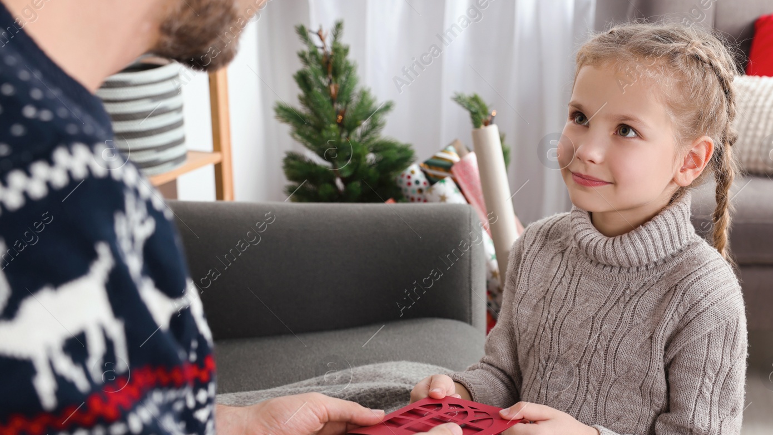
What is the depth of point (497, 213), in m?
1.411
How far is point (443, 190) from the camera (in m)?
1.866
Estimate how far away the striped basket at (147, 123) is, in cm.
152.5
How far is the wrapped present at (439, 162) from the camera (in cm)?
198.5
